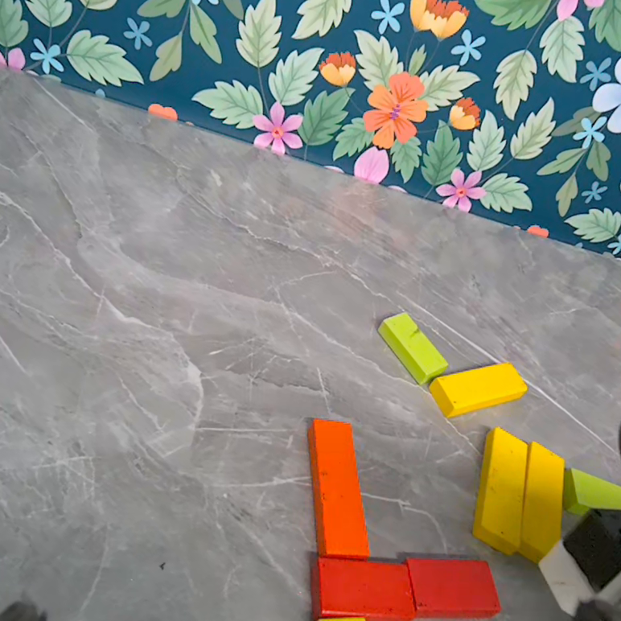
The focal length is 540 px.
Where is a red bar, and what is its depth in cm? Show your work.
Location: (356, 588)
Opposite edges: (312, 587), (413, 595)
Apparent size = √((413 − 312)² + (595 − 587)²) = 101 px
Real size ≈ 6.2 cm
Depth = focal length × real size / apparent size = 540 × 6.2 / 101 = 33.1 cm
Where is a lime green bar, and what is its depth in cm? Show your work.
Location: (410, 343)
Opposite edges: (388, 317), (435, 376)
Apparent size = √((435 − 388)² + (376 − 317)²) = 75 px
Real size ≈ 6.3 cm
Depth = focal length × real size / apparent size = 540 × 6.3 / 75 = 45.4 cm
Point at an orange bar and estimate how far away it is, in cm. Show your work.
Location: (335, 474)
Opposite edges: (332, 421), (344, 556)
Apparent size = √((344 − 332)² + (556 − 421)²) = 136 px
Real size ≈ 8.5 cm
Depth = focal length × real size / apparent size = 540 × 8.5 / 136 = 33.8 cm
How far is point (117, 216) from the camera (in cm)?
46.1
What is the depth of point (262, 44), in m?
0.566
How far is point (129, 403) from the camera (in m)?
0.356
